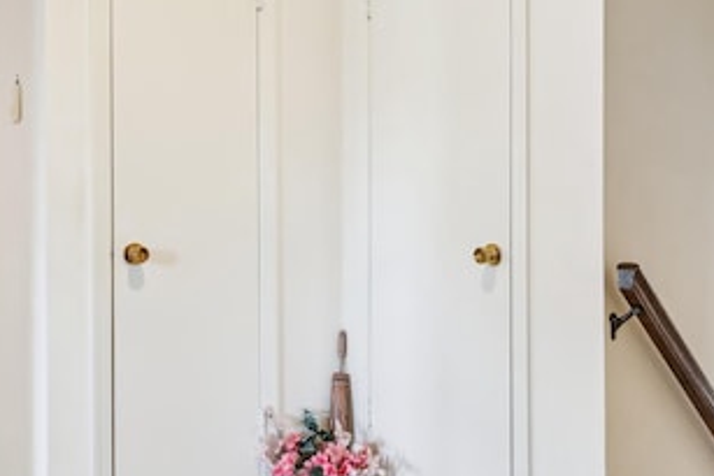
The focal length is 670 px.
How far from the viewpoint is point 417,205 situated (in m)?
2.37

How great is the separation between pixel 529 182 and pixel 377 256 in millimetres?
705

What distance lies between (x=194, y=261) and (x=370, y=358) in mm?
772

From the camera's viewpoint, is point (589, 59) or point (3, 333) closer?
point (589, 59)

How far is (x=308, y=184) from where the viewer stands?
2.53m

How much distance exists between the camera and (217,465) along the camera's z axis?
2.31 meters

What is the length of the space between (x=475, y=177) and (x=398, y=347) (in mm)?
694

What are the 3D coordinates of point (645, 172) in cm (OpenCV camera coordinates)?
(85, -19, 202)

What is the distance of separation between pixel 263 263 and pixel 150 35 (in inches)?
33.8

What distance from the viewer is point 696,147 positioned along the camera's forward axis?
225 cm

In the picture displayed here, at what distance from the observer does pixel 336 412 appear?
2.52 meters

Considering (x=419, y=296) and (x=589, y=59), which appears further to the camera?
(x=419, y=296)

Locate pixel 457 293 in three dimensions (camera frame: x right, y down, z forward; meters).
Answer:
(0.33, 0.18, 2.25)

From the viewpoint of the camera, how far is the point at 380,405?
8.30 feet

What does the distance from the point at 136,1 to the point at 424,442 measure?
1.76 meters

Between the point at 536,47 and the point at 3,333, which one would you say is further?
the point at 3,333

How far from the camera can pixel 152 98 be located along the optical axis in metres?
2.13

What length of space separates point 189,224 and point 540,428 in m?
1.27

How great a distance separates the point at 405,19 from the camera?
2.37m

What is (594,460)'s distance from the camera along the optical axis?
1.88m

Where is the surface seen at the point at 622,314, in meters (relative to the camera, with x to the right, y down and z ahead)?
(0.72, 0.21, 1.89)
